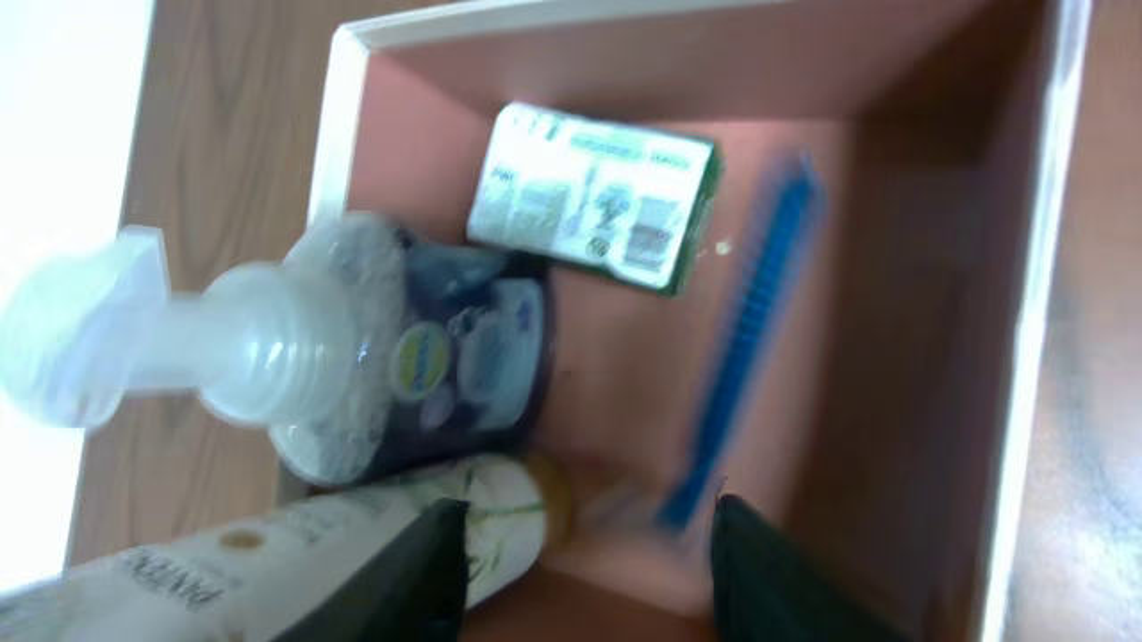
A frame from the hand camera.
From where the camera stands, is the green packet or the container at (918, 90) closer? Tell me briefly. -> The container, by the look of it.
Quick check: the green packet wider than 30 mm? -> Yes.
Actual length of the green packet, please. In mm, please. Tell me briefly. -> Somewhere around 87 mm.
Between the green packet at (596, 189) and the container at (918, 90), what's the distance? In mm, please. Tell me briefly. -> Close to 103 mm.
